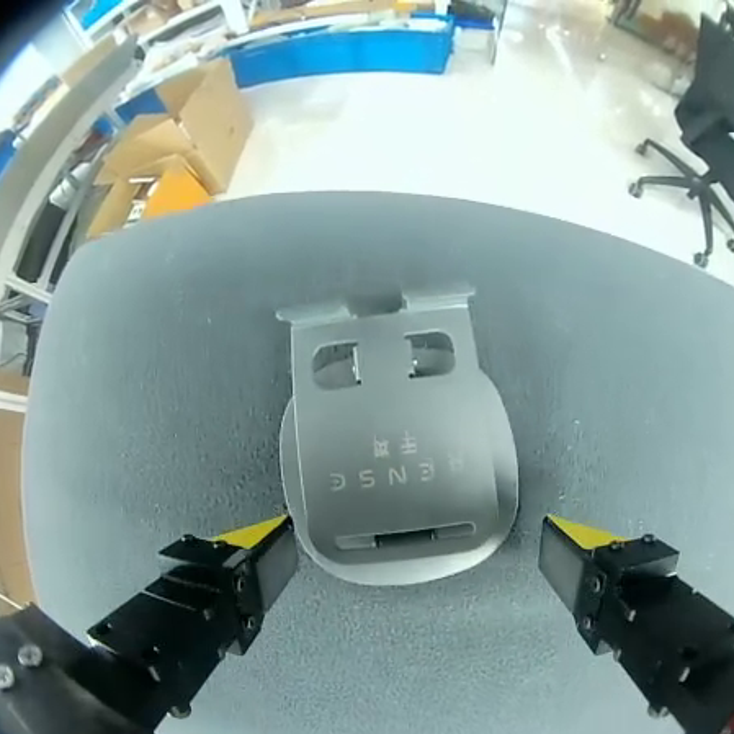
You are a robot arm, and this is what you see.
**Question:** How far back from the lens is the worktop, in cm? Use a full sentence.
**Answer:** The camera sees the worktop at a depth of 12.3 cm.

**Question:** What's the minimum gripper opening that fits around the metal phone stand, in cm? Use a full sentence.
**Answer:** The width across the metal phone stand works out to 8.6 cm.

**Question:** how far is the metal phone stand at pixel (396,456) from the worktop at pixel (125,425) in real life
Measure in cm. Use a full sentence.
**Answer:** As the crow flies, the worktop to the metal phone stand is 13.9 cm.

